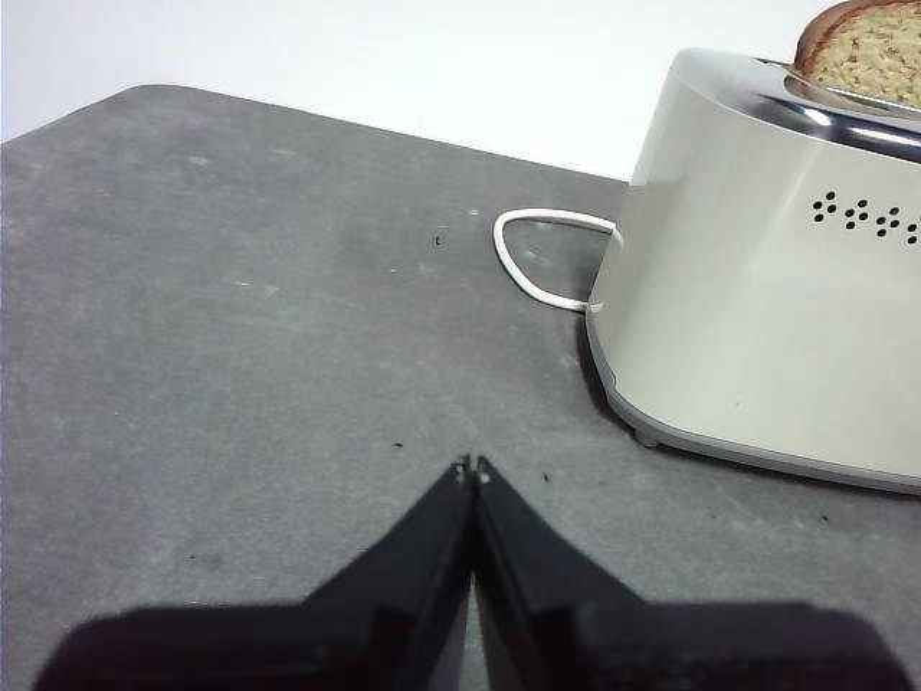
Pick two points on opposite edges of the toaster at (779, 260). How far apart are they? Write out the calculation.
Physical size ≈ 18.1 cm
Opposite edges: (741, 461), (813, 83)
Size in pixels = √((813 - 741)² + (461 - 83)²) = 385 px
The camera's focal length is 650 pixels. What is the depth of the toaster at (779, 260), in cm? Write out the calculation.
Distance from the camera = focal length × physical size / size in pixels = 650 × 18.1 / 385 = 30.6 cm
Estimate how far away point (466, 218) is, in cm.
56.3
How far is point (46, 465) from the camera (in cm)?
26.4
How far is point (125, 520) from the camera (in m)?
0.251
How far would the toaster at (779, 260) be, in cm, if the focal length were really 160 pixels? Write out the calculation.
Distance from the camera = focal length × physical size / size in pixels = 160 × 18.1 / 385 = 7.5 cm
